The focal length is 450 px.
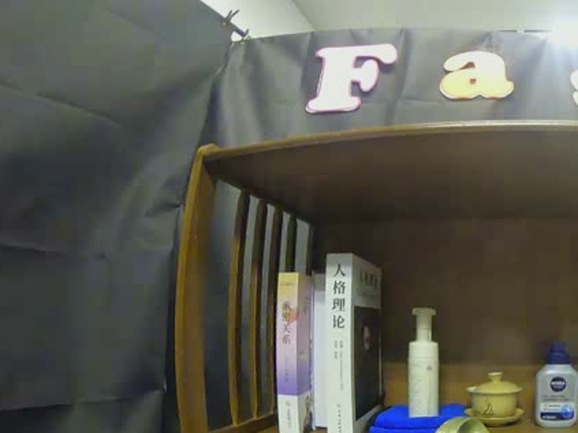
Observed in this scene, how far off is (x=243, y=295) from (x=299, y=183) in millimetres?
189

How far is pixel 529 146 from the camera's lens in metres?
0.412

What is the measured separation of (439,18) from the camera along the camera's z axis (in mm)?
2095

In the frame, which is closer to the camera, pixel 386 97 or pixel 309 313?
pixel 309 313

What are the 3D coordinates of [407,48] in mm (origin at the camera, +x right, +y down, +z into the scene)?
(406, -807, 1698)

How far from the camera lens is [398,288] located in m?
0.714

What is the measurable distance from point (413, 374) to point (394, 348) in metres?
0.117

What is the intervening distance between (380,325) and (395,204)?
21.9 centimetres

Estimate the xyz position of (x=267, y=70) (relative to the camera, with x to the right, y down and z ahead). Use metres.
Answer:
(-0.131, -0.634, 1.645)

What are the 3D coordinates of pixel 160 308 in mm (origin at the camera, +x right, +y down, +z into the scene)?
(-328, 229, 1060)

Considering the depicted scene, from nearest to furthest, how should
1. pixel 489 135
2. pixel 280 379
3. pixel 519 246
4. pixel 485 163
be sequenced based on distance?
pixel 489 135 < pixel 485 163 < pixel 280 379 < pixel 519 246

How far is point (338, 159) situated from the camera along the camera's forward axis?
20.18 inches

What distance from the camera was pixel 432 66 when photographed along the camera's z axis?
5.373 feet

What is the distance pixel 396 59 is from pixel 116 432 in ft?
5.497

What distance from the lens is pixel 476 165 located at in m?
0.482

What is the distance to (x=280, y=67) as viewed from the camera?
5.487 feet

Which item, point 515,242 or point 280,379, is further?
point 515,242

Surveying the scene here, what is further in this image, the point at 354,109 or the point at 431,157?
the point at 354,109

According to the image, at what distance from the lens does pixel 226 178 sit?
58.8cm

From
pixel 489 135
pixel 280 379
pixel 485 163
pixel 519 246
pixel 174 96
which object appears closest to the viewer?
pixel 489 135

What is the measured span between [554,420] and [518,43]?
173.0cm

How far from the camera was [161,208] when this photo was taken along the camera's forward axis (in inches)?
46.54

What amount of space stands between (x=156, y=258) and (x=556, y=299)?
2.998 ft
